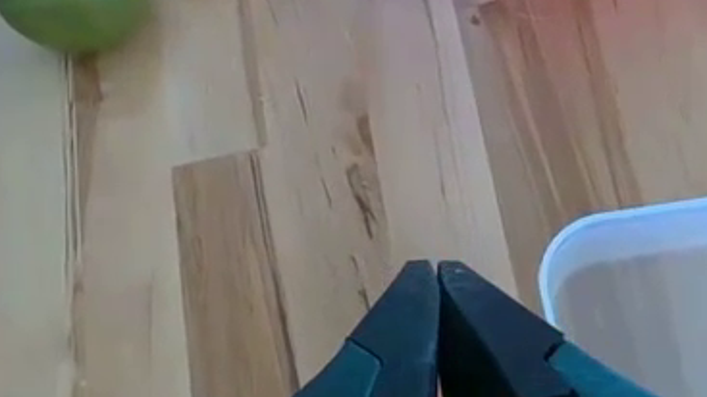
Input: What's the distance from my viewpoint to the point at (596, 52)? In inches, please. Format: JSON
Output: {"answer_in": 10}
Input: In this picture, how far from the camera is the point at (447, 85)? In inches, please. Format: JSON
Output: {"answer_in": 10}
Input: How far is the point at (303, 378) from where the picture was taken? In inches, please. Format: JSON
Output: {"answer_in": 10}
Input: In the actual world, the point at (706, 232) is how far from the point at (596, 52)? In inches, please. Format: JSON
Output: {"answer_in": 3}
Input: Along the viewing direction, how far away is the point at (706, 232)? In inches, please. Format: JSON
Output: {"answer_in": 9}
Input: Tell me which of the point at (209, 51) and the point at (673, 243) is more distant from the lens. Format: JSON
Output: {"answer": "point at (209, 51)"}
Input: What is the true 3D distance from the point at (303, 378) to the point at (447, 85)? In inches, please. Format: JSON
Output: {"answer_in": 5}
